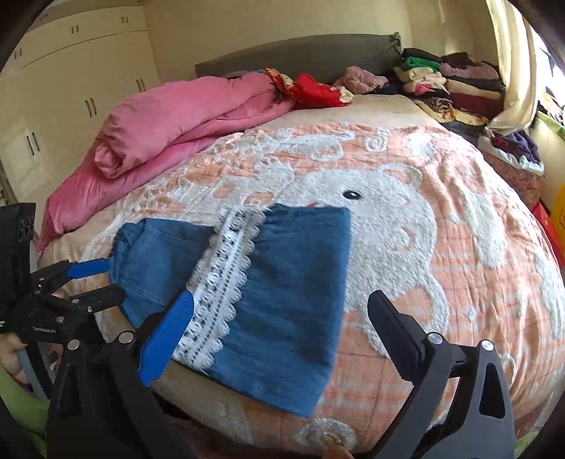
range delta the spot at (439, 163) minus the spot at (413, 202) = 8.0 cm
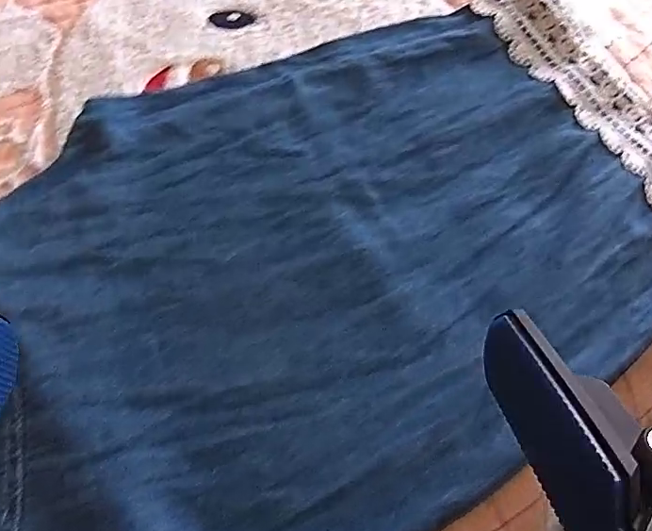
range delta the spot at (271, 134) minus the spot at (544, 420) = 17.5 cm
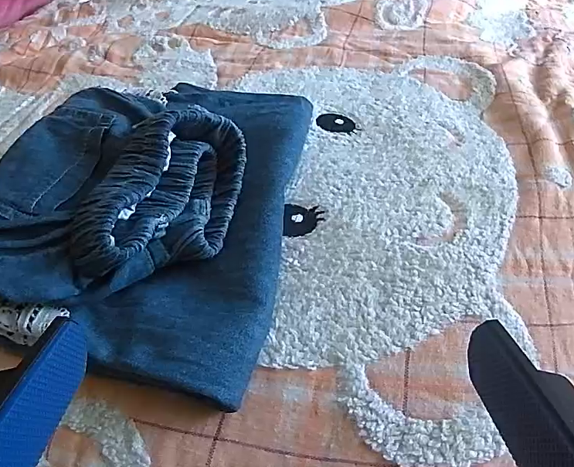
range delta the spot at (559, 55) minus the spot at (208, 326) = 20.7 cm
